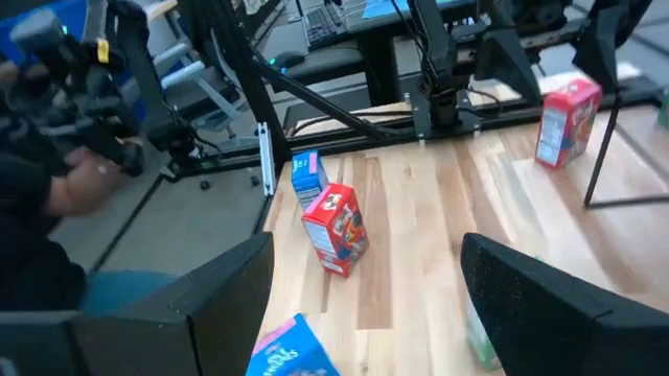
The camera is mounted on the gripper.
- Give me a length estimate for the red box at (572, 102). A rough figure will do.
- Around 14 cm.
- What's the distance to the red box at (572, 102) from the camera position? A rough figure will do.
- Around 49 cm.
- Estimate the distance from the camera to the blue box at (289, 353). A rough figure will do.
- Around 31 cm.
